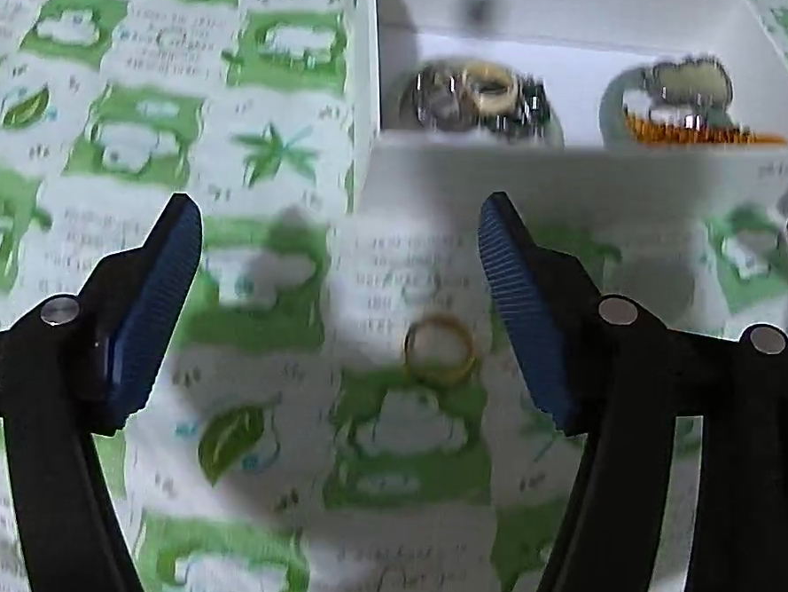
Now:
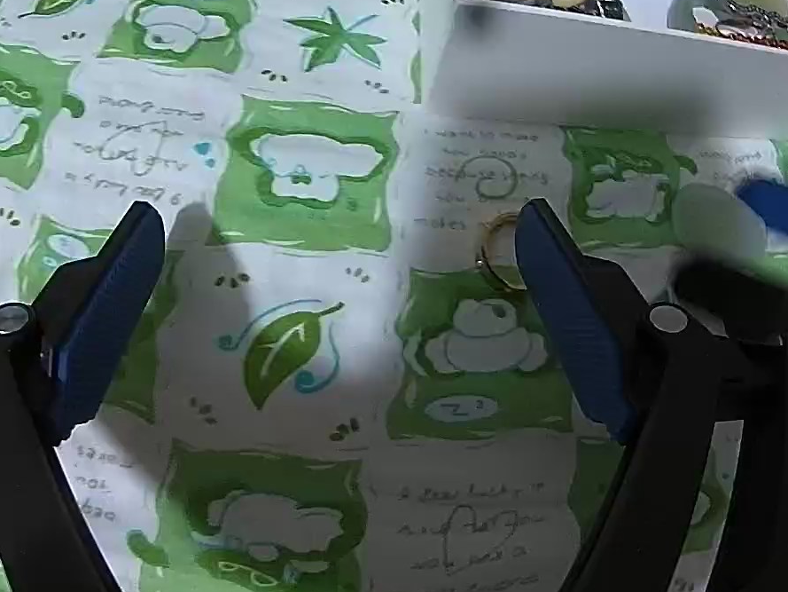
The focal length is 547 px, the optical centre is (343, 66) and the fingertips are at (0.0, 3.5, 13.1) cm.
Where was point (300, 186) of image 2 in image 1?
[243, 296]
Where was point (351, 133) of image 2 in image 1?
[288, 245]
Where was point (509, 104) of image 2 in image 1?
[434, 214]
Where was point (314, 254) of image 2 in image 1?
[256, 354]
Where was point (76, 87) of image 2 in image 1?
[43, 201]
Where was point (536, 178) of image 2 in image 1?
[458, 283]
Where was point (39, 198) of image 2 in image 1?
[17, 302]
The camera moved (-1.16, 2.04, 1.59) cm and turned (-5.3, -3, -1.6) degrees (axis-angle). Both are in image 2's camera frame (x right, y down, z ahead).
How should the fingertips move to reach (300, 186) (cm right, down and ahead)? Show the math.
Same point in image 1: (243, 296)
Lens distortion: too large to triangulate
Depth ≈ 13.5 cm
Right of the camera = (x - centre x) × depth / focal length = (300 - 343) × 13.5 / 547 = -1.1 cm
Down from the camera = (y - centre y) × depth / focal length = (186 - 66) × 13.5 / 547 = 3.0 cm
From the fingertips = (right, down, depth) - fingertips = (-1.1, 3.0, 13.5) - (0.0, 3.5, 13.1) = (-1.1, -0.5, 0.4) cm
Between the fingers? maybe
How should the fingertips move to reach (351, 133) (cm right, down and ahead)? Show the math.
Same point in image 1: (288, 245)
Lens distortion: too large to triangulate
Depth ≈ 14.7 cm
Right of the camera = (x - centre x) × depth / focal length = (351 - 343) × 14.7 / 547 = 0.2 cm
Down from the camera = (y - centre y) × depth / focal length = (133 - 66) × 14.7 / 547 = 1.8 cm
From the fingertips = (right, down, depth) - fingertips = (0.2, 1.8, 14.7) - (0.0, 3.5, 13.1) = (0.2, -1.7, 1.6) cm
Between the fingers? no
